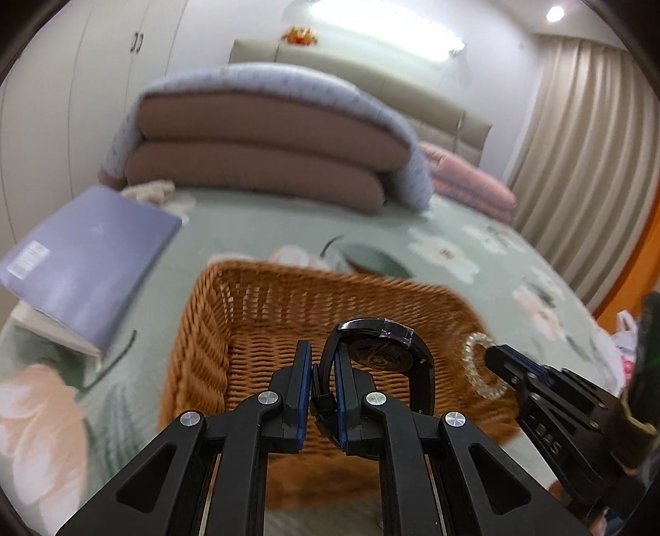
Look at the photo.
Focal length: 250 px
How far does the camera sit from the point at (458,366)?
24.3 cm.
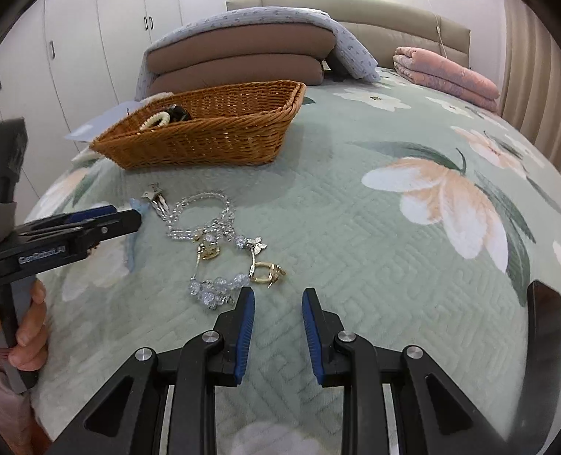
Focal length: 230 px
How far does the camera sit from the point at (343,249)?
15.2 cm.
